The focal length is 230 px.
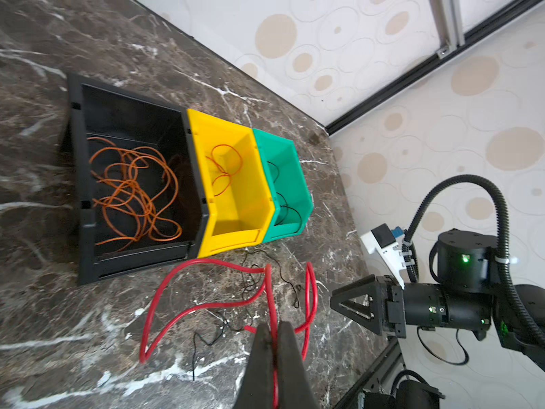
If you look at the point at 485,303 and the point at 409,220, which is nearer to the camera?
the point at 485,303

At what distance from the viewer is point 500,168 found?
1.970 feet

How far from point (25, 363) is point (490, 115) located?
975mm

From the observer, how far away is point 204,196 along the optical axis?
0.278m

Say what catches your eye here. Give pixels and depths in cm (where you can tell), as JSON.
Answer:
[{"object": "green plastic bin", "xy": [289, 166], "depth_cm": 48.1}, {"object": "yellow plastic bin", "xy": [232, 212], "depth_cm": 40.1}, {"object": "open black plastic bin", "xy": [133, 117], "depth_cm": 27.9}, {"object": "thick red cable", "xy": [204, 261]}]

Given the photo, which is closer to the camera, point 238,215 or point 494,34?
point 238,215

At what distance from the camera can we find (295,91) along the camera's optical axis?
734mm

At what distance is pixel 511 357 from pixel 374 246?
1.832 feet

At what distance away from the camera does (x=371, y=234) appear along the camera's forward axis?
1.198ft

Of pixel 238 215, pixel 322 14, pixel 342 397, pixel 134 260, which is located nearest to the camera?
pixel 134 260

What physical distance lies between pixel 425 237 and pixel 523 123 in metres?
0.355

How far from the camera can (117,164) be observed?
0.935 feet

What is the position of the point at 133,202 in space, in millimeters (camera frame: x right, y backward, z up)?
(-176, -291, 3)

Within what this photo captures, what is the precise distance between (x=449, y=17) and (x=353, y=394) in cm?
85.5

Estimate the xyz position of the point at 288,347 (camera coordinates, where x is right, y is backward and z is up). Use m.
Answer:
(0.005, -0.077, -0.045)

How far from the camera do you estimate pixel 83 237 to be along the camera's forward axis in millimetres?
189

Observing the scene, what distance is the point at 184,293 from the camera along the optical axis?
303 millimetres

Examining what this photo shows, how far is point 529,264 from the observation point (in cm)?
55.4
